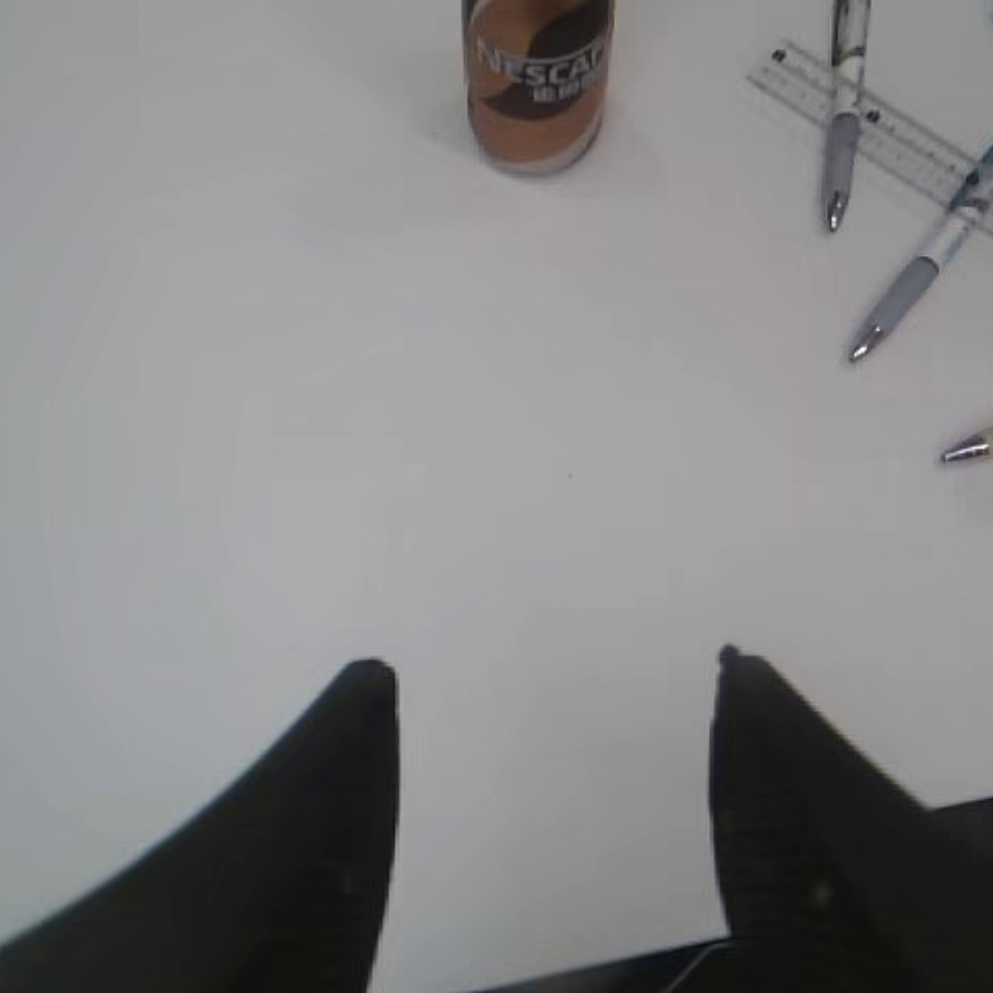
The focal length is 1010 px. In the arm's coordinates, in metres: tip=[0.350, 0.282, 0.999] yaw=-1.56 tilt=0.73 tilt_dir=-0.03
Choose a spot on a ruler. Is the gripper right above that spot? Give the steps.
Ruler: at (795, 77)
Going straight down, the gripper lands at: (517, 809)
Offset right in the picture ≈ 0.119 m
Offset up in the picture ≈ 0.312 m
Picture right, in the arm's axes = (cos(yaw), sin(yaw)) = (cos(-1.56), sin(-1.56)) = (0.011, -1.000)
Picture up, in the arm's axes = (-sin(yaw), cos(yaw)) = (1.000, 0.011)
Move = offset right × picture right + offset up × picture up = 0.119 × (0.011, -1.000) + 0.312 × (1.000, 0.011) = (0.313, -0.116) m
Goal = tip + move = (0.350, 0.282) + (0.313, -0.116) = (0.663, 0.166) m
Length of the move = √(0.313² + (-0.116)²) = 0.334 m
Lined up (within 0.02 m)? 0.334 ≥ 0.02, so no
